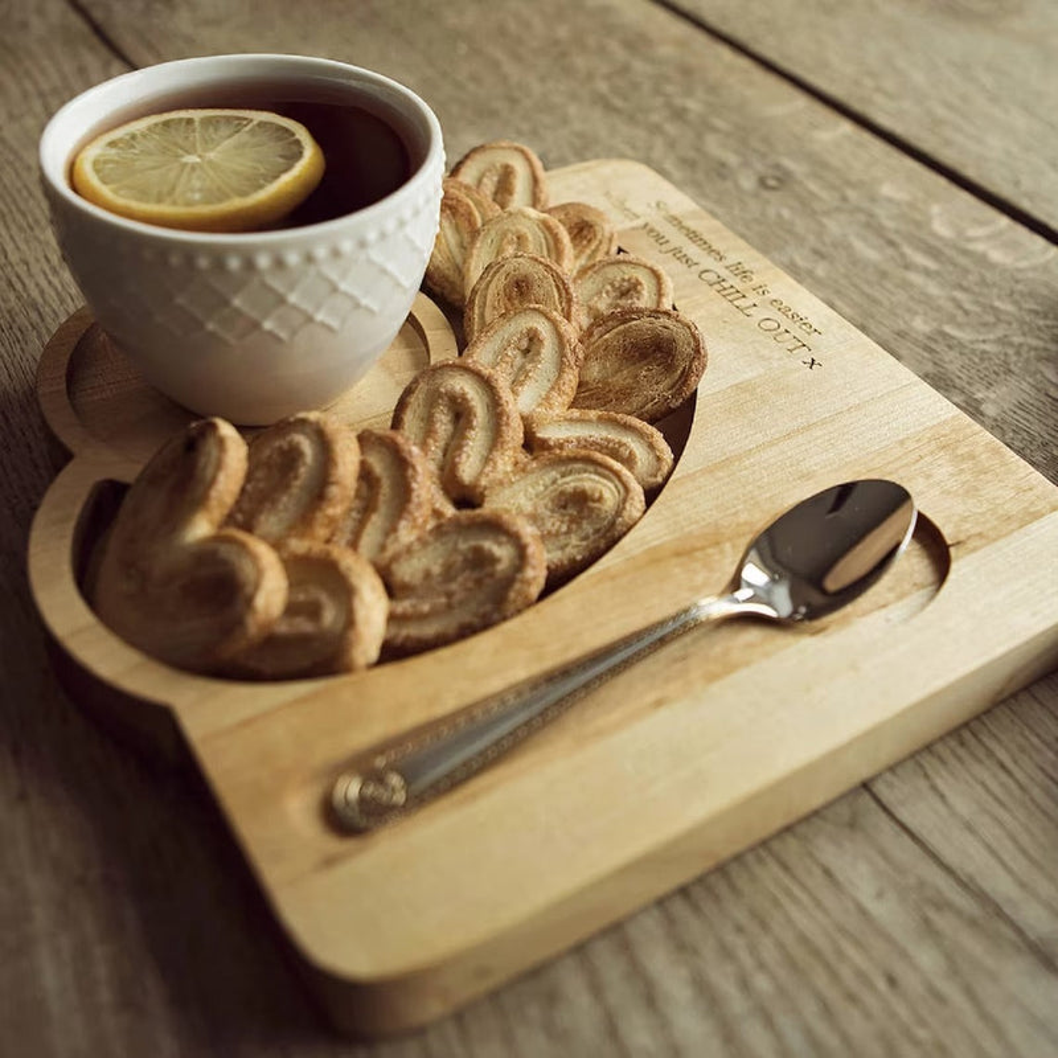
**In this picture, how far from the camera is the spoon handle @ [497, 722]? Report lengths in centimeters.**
approximately 35.1 centimeters

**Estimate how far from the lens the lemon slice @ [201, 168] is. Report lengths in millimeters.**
approximately 403 millimeters

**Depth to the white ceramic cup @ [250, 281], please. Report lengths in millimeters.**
approximately 378 millimeters

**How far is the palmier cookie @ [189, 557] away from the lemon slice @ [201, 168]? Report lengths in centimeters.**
approximately 9.3 centimeters

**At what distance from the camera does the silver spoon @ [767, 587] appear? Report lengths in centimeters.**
approximately 38.5 centimeters

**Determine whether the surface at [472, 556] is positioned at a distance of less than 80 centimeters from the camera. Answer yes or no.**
yes

